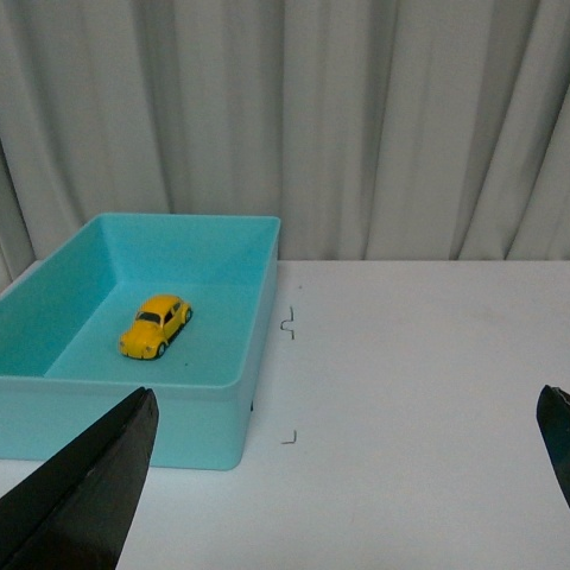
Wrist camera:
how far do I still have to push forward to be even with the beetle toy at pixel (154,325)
13.2 inches in the pointing direction.
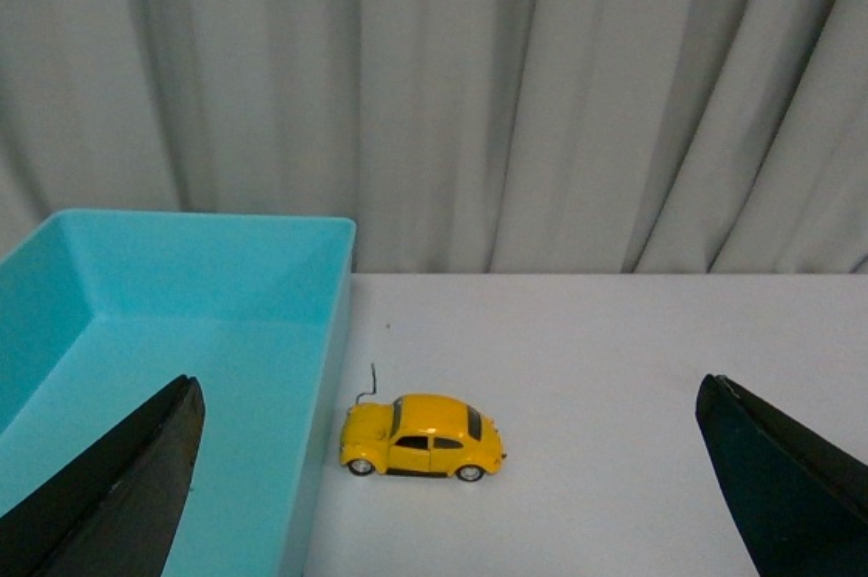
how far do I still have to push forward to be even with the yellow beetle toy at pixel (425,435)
7.6 inches in the pointing direction.
